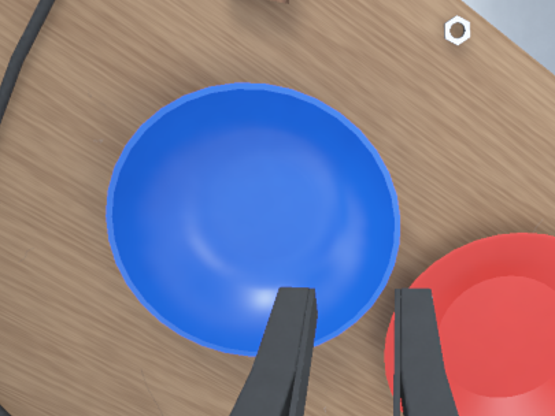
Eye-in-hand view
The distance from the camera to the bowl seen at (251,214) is 35 centimetres.
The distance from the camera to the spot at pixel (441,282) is 34 centimetres.
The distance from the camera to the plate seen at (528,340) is 36 centimetres.
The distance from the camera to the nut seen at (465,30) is 31 centimetres.
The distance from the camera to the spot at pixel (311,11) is 32 centimetres.
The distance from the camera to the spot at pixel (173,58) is 34 centimetres.
